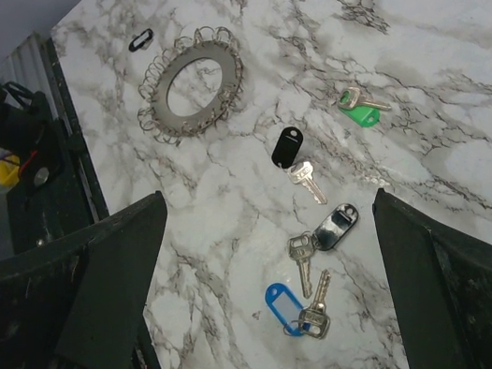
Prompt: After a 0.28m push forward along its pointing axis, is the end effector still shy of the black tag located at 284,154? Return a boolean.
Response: False

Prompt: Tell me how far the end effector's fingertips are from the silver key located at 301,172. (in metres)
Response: 0.209

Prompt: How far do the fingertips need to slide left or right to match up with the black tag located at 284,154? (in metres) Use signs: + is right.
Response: 0.008

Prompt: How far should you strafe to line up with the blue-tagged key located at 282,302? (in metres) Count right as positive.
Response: 0.005

